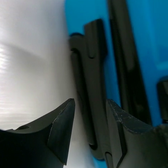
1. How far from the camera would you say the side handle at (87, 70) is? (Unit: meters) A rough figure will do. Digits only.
0.19
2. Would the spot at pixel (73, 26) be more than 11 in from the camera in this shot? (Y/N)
N
